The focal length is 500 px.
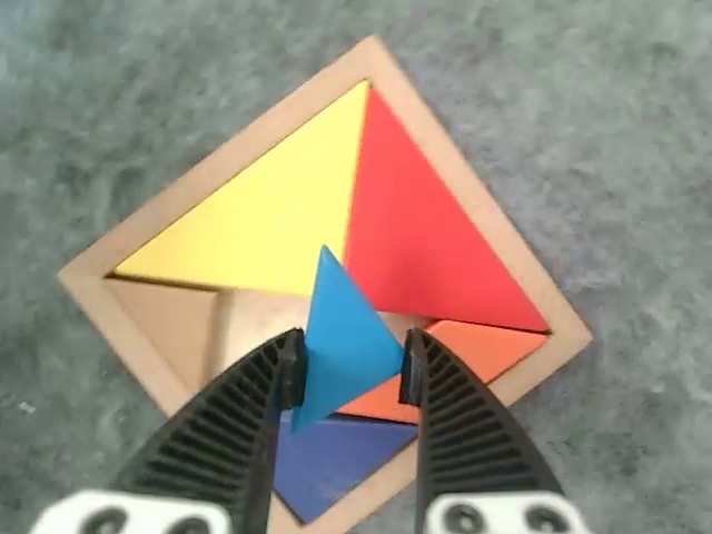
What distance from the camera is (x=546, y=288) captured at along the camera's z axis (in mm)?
160

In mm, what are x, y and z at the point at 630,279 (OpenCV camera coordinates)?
(89, 4, 171)

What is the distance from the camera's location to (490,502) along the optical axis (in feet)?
0.24

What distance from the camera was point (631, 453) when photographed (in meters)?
0.17

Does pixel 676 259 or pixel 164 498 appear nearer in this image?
pixel 164 498

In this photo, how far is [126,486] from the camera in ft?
0.25

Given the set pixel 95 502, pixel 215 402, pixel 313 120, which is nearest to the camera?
pixel 95 502

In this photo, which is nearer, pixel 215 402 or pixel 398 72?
pixel 215 402

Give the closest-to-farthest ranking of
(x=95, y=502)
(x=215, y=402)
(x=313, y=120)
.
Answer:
1. (x=95, y=502)
2. (x=215, y=402)
3. (x=313, y=120)

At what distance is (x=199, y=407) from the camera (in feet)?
0.31

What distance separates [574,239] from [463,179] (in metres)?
0.04

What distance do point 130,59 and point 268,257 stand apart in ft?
0.25

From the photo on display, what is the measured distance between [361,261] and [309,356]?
0.04 meters

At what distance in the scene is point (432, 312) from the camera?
0.16 meters

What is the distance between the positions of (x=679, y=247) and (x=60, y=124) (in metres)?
0.21

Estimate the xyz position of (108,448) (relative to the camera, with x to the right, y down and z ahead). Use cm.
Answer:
(-8.4, 5.9, 16.3)

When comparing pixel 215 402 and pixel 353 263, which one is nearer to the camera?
pixel 215 402

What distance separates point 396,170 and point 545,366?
0.08 metres

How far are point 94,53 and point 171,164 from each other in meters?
0.04

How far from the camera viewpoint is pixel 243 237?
0.505ft

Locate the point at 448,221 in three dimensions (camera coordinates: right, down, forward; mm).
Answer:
(25, -14, 157)

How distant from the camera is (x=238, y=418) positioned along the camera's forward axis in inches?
3.73

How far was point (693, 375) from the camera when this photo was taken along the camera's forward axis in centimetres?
17.3
